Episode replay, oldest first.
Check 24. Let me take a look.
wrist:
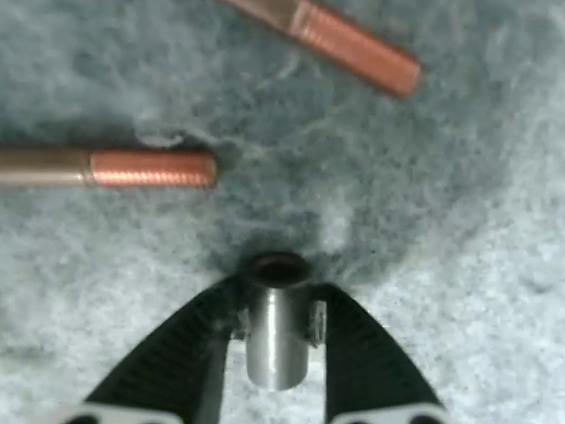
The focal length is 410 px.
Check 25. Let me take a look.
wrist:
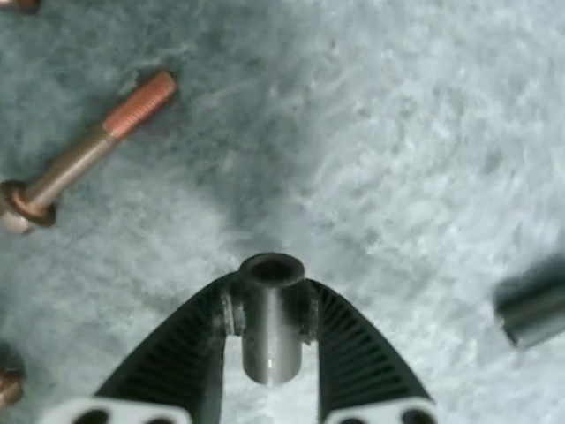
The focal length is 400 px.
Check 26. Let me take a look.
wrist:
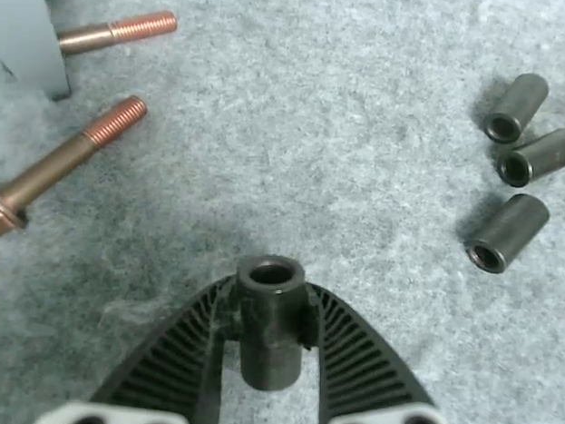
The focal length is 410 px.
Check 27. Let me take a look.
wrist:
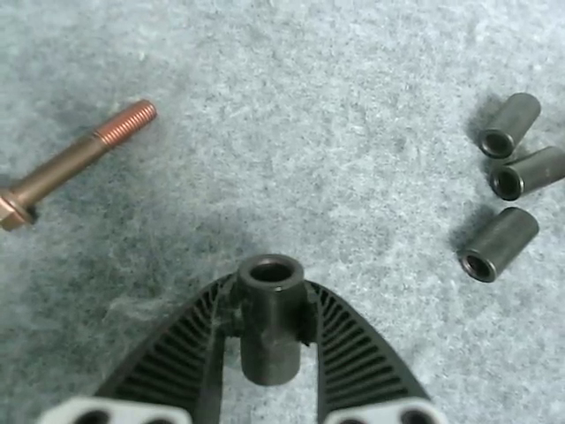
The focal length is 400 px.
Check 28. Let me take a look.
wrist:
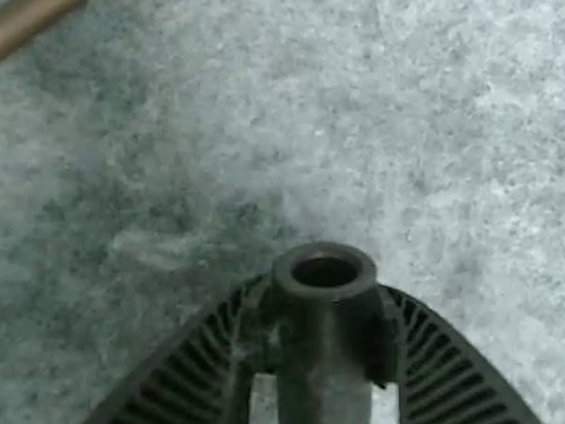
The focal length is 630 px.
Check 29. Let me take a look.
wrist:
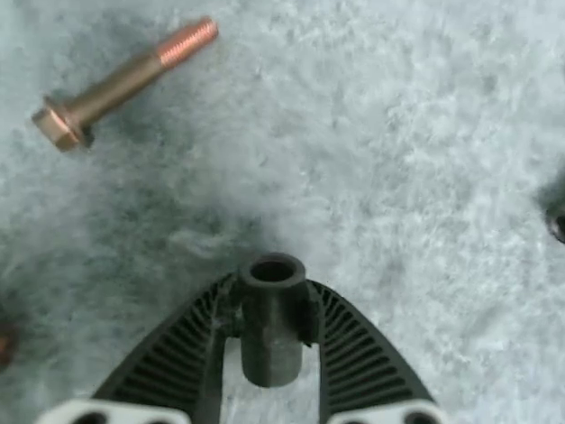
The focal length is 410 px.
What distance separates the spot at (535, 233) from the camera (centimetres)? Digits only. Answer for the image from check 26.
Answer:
16.6
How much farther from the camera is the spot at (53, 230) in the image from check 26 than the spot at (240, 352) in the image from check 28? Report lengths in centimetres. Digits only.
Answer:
4.9
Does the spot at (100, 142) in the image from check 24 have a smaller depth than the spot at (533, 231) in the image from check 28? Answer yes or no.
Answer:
Yes
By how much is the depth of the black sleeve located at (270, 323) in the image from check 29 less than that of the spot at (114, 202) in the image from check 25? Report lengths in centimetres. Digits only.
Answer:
4.6
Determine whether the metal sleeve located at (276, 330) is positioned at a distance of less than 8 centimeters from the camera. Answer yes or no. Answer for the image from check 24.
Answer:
No
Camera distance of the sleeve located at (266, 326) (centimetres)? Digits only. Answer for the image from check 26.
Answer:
10.7
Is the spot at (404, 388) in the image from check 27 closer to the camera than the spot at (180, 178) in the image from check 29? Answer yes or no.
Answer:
Yes
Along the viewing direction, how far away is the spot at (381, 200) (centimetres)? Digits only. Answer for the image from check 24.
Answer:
11.8
